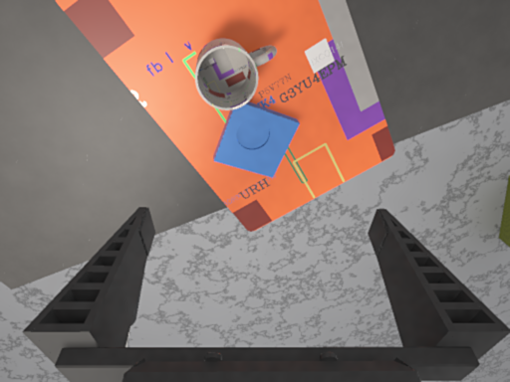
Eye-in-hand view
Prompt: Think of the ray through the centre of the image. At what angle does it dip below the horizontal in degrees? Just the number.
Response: 55

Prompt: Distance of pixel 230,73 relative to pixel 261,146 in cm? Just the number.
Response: 11

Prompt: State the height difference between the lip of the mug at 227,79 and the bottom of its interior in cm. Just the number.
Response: 5

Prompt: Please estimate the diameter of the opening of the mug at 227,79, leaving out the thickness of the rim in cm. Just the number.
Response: 7

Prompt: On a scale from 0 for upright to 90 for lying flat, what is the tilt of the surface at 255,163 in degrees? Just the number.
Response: 90

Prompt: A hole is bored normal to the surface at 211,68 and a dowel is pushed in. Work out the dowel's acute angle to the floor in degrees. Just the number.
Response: 90

